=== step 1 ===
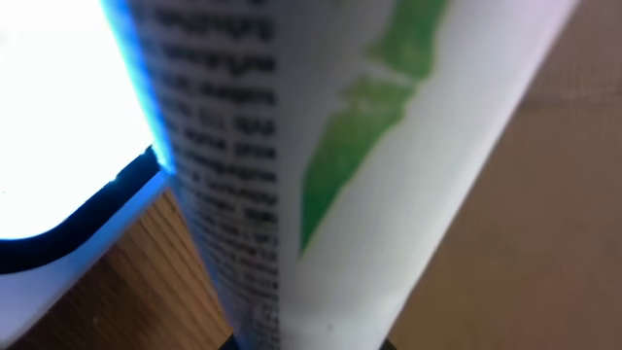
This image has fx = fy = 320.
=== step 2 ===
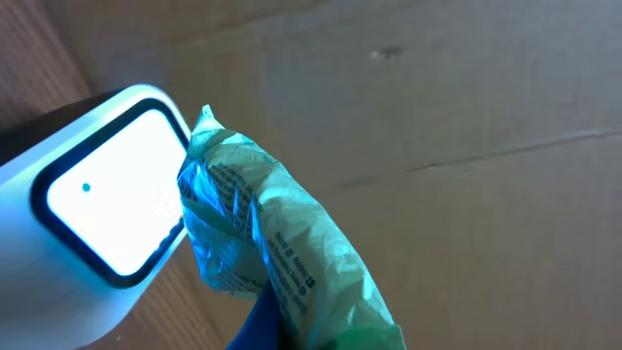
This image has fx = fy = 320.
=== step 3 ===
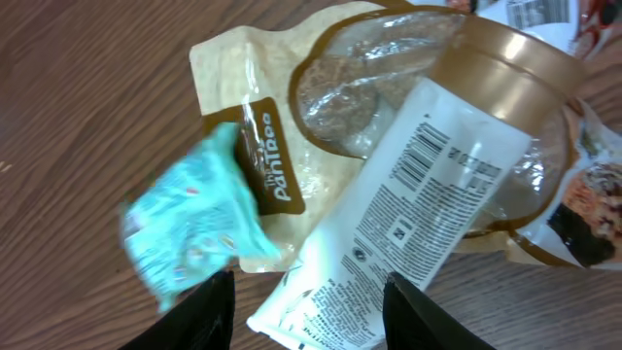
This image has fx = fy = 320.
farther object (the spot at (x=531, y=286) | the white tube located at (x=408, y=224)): The spot at (x=531, y=286).
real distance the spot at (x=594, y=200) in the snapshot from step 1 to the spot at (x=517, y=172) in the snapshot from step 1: 4.4 cm.
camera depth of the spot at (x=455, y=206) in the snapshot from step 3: 12.8 cm.
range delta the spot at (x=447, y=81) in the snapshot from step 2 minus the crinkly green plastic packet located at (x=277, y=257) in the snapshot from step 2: 17.1 cm.
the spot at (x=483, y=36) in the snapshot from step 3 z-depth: 11.8 cm.
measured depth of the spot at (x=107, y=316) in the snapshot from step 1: 14.4 cm.
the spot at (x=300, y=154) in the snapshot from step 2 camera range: 27.5 cm.
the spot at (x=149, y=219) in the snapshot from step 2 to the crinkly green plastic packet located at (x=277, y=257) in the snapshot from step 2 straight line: 12.5 cm.
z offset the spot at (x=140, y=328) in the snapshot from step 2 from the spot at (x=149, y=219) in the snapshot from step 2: 6.9 cm.
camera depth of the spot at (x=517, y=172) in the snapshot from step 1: 17.5 cm.
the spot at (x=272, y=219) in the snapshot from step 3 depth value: 19.4 cm.
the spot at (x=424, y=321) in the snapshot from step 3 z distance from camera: 6.4 cm.
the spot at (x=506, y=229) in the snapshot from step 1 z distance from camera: 19.5 cm.
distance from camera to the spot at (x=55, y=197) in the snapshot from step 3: 27.6 cm.
